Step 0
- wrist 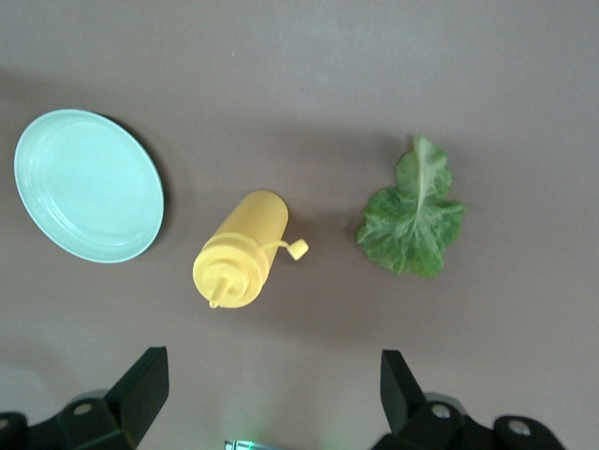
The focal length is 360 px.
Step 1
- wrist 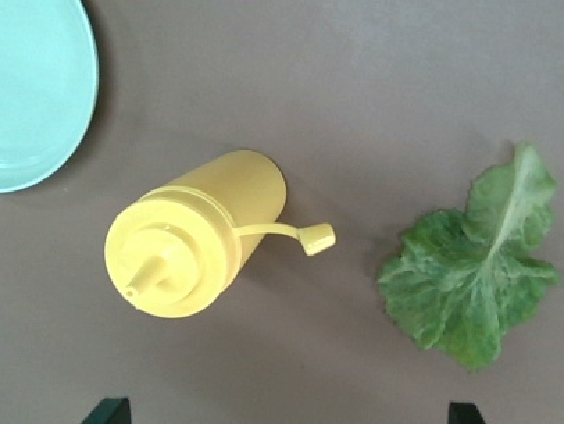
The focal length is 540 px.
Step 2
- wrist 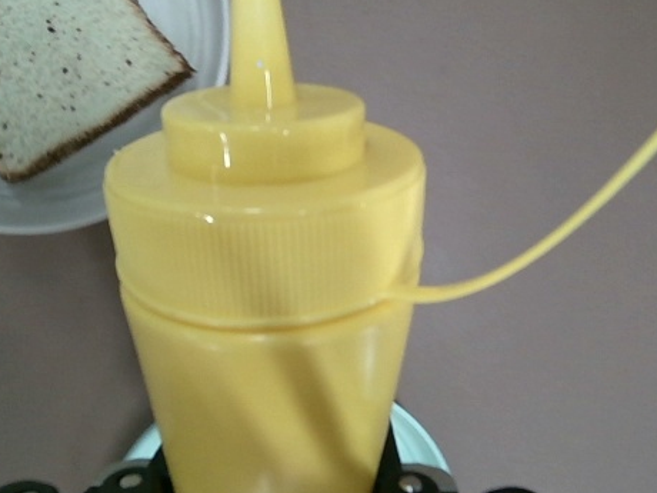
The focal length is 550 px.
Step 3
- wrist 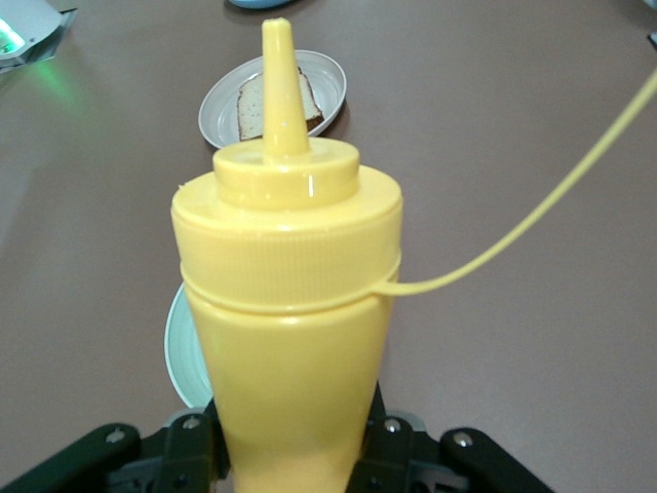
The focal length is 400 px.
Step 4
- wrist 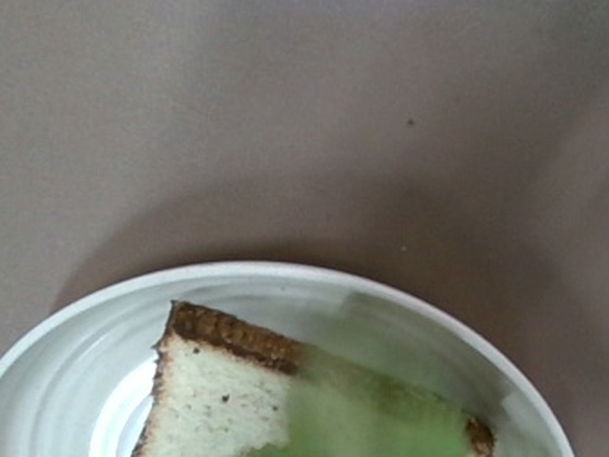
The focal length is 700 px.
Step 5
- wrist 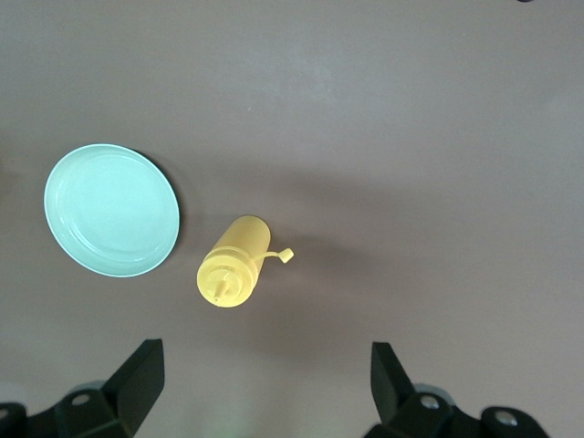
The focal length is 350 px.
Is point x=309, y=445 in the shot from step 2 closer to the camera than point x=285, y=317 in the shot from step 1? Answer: Yes.
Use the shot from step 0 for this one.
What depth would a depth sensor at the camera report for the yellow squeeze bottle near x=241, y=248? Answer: 12.0 inches.
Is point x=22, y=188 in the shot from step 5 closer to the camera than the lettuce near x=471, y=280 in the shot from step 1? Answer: No.
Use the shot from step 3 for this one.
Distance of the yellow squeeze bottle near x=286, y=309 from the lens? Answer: 3.4 inches.
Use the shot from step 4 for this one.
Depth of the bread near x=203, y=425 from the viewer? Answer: 8.5 inches.
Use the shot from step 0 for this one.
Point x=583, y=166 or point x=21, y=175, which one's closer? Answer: Point x=583, y=166.
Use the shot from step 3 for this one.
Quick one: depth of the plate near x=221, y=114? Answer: 21.0 inches.
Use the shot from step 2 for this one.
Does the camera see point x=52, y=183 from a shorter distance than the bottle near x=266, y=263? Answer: No.
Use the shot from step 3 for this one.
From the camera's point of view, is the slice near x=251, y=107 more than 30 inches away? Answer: No.
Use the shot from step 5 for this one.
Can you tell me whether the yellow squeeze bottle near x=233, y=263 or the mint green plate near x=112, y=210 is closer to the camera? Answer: The yellow squeeze bottle.
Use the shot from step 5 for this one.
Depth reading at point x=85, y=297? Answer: 22.7 inches.
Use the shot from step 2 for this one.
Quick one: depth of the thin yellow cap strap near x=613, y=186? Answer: 13.0 inches.
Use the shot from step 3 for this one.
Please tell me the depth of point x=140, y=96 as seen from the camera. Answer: 24.6 inches.
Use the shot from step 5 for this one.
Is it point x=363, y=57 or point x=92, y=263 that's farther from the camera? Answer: Point x=92, y=263.
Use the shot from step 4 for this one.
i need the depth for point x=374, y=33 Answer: 7.3 inches.
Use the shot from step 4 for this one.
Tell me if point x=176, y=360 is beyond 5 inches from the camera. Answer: Yes.
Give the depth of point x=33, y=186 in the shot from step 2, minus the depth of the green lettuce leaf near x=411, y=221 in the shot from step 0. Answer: -5.8 inches.
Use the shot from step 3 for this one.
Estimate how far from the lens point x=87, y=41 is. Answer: 30.5 inches.
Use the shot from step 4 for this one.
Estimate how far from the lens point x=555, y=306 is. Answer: 8.0 inches.
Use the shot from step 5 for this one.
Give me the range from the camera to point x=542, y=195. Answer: 19.6 inches.
